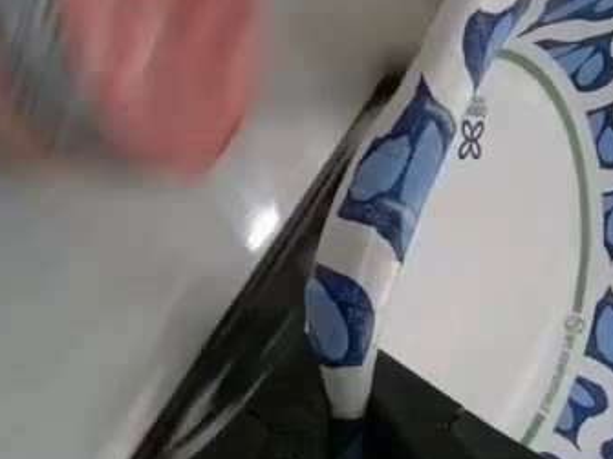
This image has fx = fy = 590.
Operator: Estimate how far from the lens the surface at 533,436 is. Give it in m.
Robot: 0.175 m
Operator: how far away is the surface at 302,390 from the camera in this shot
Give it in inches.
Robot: 3.1 in
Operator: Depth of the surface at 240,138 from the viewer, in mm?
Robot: 484 mm
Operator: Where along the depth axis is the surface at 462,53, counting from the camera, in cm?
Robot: 8.9 cm
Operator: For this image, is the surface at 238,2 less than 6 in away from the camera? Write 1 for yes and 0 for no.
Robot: 0
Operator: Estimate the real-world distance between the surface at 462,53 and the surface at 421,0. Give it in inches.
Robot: 19.0 in
